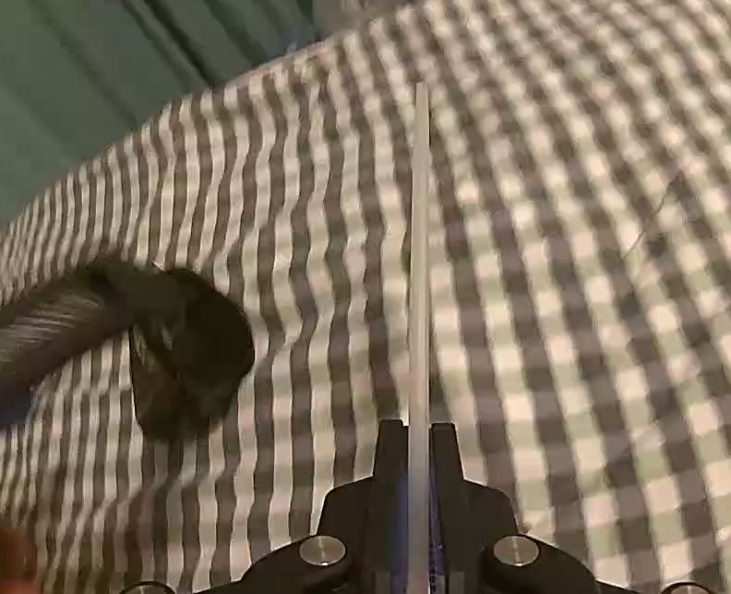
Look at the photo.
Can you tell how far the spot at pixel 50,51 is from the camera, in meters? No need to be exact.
around 1.39 m
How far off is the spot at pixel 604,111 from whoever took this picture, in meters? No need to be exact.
around 0.22 m
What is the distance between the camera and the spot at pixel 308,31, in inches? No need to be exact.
around 63 in
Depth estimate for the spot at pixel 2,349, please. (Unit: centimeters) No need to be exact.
around 13 cm
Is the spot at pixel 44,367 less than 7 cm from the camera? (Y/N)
N
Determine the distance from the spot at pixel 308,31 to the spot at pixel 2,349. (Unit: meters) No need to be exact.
around 1.68 m
